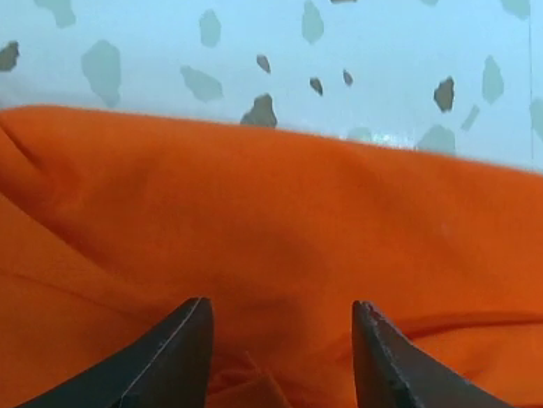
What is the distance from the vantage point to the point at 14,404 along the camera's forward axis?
149mm

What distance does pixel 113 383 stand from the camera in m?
0.09

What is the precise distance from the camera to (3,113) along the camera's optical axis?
151 mm

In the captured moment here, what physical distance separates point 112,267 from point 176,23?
80 millimetres

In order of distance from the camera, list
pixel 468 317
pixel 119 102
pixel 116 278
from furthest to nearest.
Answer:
pixel 468 317
pixel 119 102
pixel 116 278

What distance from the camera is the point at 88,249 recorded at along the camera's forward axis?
0.15 metres

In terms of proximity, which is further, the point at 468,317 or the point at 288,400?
the point at 468,317

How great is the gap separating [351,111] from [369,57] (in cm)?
2.0

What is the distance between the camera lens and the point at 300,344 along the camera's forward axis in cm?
17.5

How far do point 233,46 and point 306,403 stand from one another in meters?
0.12

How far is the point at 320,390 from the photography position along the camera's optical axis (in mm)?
177

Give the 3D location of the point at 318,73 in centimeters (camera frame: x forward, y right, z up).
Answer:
(18.8, 1.7, 4.5)

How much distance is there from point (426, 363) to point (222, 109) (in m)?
0.11

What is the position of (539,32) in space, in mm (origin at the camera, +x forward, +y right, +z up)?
(208, 106, 68)

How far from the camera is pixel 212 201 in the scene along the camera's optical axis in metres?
0.16

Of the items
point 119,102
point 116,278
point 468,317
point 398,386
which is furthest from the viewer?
point 468,317

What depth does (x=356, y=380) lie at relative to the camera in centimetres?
12.6

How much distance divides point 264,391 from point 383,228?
68 millimetres

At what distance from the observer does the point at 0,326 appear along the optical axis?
0.14 metres

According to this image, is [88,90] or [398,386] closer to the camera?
[398,386]

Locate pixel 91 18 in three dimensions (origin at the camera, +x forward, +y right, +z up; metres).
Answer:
(0.171, -0.055, 0.056)

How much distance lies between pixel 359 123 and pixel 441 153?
1.36 inches
